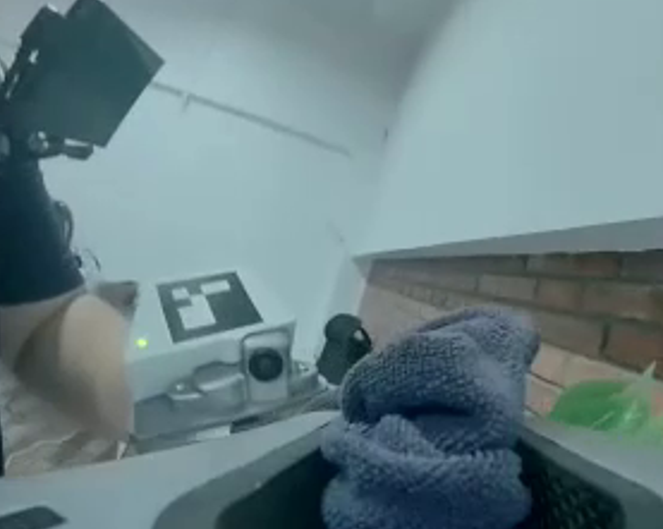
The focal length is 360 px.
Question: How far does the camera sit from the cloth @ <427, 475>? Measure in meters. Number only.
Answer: 0.065

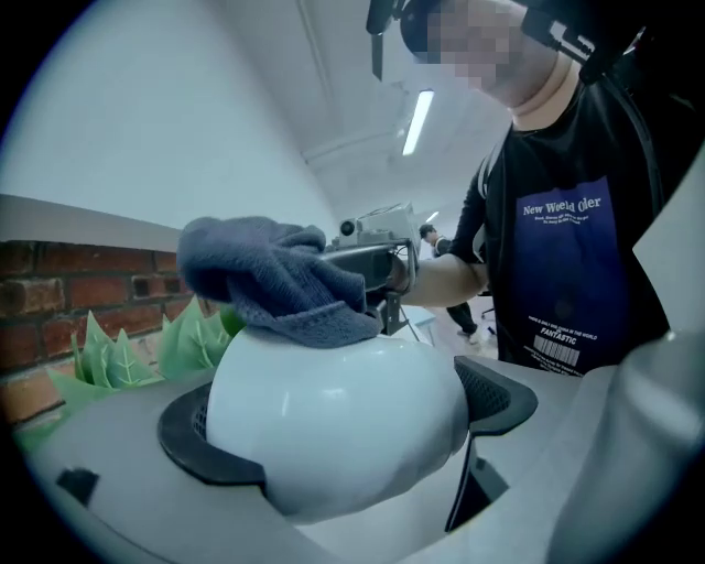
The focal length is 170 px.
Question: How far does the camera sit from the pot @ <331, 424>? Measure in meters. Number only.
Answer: 0.044

